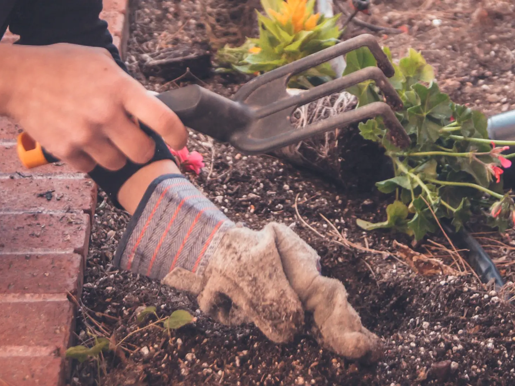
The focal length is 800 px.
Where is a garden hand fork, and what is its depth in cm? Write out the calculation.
Location: (272, 105)
Opposite edges: (19, 149), (390, 87)
Size in pixels = √((390 − 19)² + (149 − 87)²) = 376 px
True size ≈ 28.6 cm
Depth = focal length × true size ÷ size in pixels = 800 × 28.6 ÷ 376 = 60.9 cm
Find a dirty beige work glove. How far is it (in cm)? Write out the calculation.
Location: (239, 268)
Opposite edges: (136, 214), (376, 342)
Size in pixels = √((376 − 136)² + (342 − 214)²) = 272 px
True size ≈ 20.7 cm
Depth = focal length × true size ÷ size in pixels = 800 × 20.7 ÷ 272 = 60.9 cm
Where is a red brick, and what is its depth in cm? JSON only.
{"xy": [13, 274], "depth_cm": 67.9}
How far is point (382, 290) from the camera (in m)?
0.72
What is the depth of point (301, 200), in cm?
82.0
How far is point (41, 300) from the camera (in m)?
0.66
